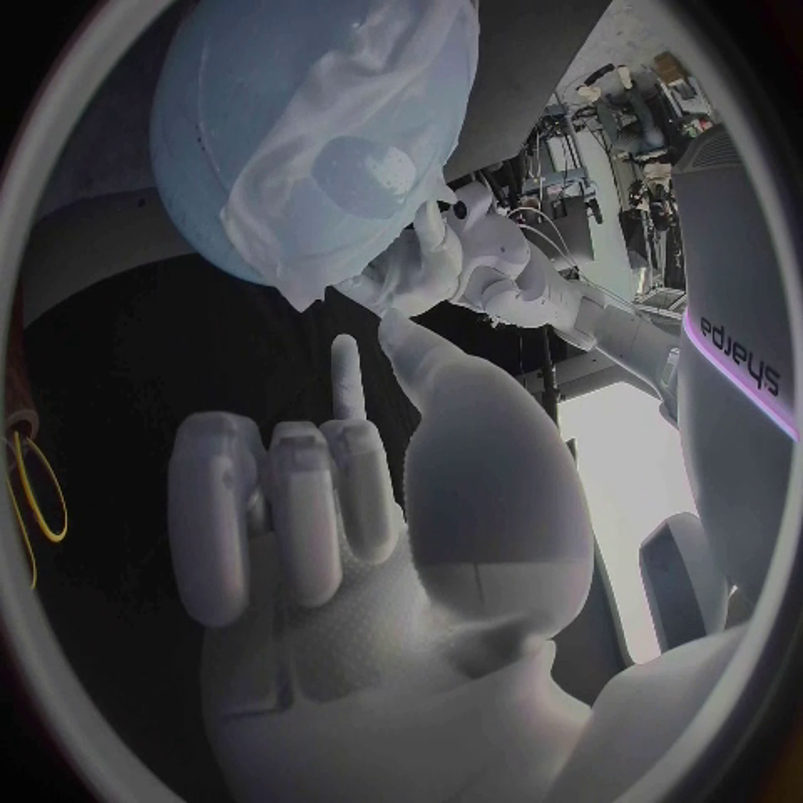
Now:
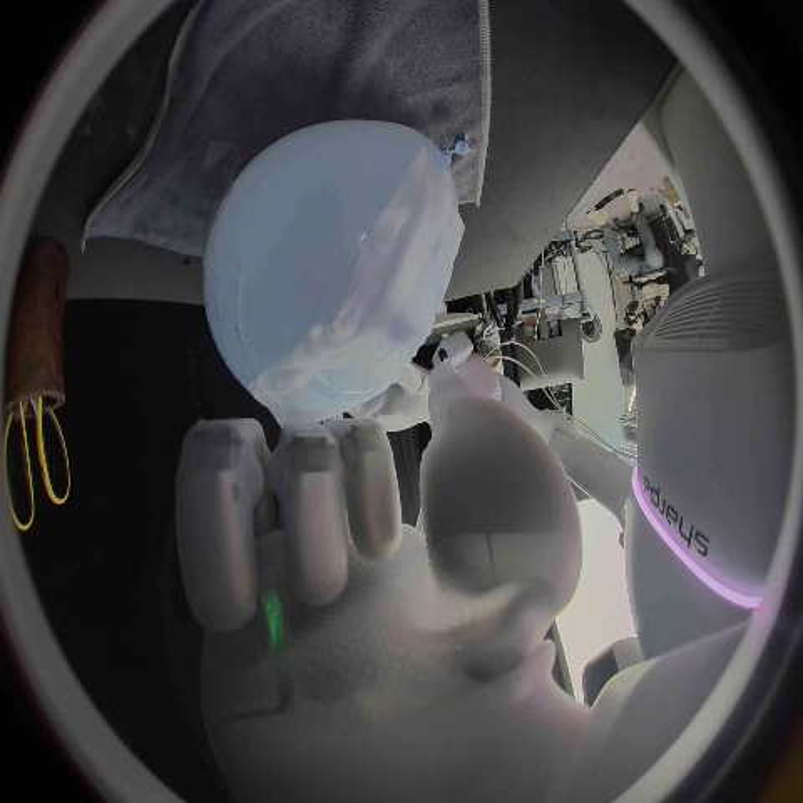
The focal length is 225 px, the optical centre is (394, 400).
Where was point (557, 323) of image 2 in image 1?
[561, 203]
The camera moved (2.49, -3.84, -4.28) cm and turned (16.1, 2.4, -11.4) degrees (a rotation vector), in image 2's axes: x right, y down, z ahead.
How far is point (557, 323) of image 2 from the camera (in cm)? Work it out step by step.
Match in image 1: (561, 203)
Lens distortion: too large to triangulate
Depth by eye ≈ 120.9 cm
